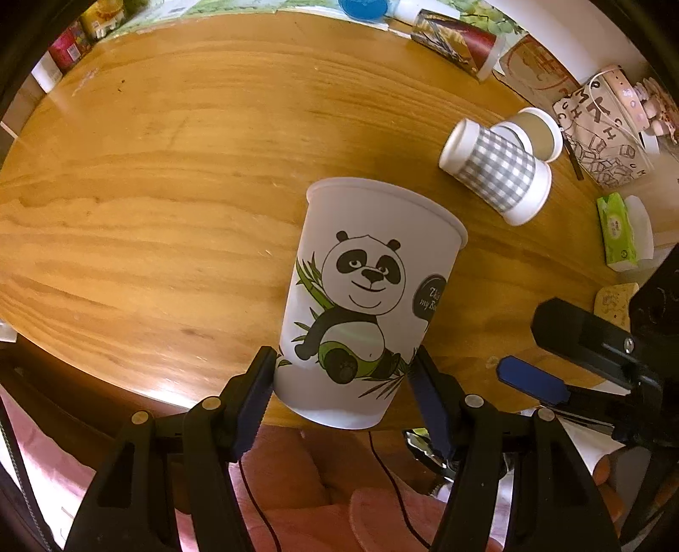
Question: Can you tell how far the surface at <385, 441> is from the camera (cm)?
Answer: 86.6 cm.

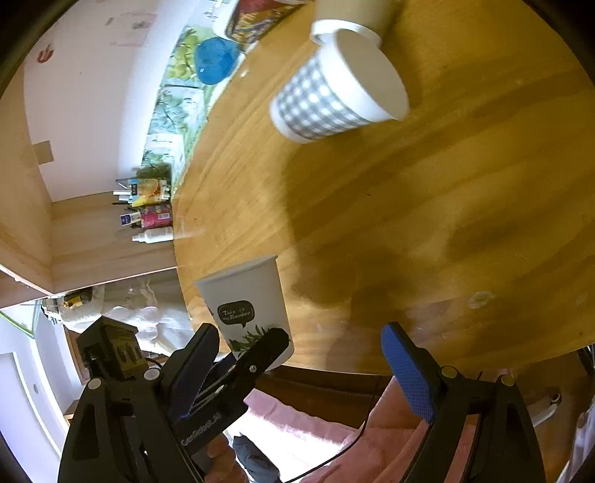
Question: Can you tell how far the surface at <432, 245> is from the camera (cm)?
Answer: 13.6 cm.

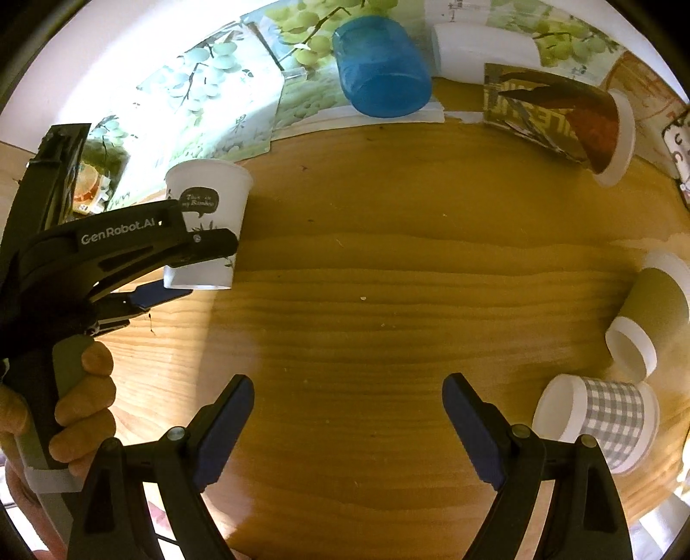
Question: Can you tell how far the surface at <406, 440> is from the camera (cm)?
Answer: 16.7 cm.

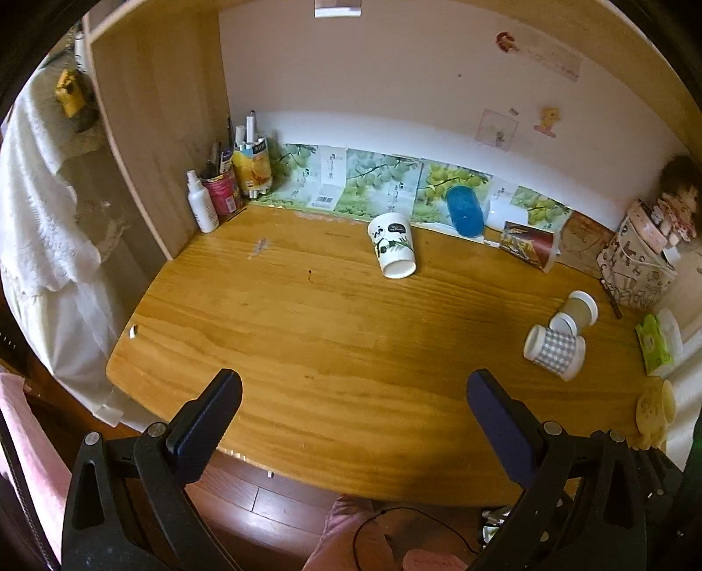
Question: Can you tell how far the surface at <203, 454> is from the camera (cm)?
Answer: 7.0 cm.

